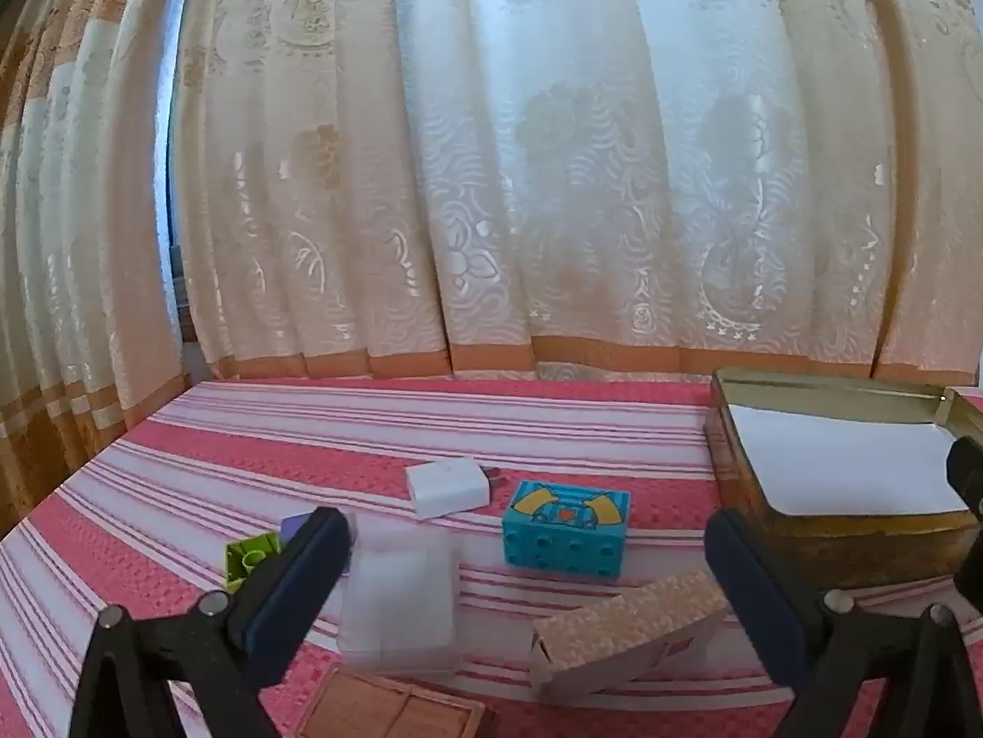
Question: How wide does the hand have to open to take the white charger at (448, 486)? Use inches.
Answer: I'd estimate 2.0 in.

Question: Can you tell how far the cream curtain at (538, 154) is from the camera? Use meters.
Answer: The camera is 0.381 m from the cream curtain at (538, 154).

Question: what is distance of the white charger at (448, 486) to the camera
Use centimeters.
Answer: It's roughly 25.5 cm from the lens.

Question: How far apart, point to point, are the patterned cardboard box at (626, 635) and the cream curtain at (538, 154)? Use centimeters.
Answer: 40.6 cm

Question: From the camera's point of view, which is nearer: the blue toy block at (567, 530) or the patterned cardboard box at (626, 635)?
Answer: The closer one is the patterned cardboard box.

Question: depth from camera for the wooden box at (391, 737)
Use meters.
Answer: Close to 0.106 m.

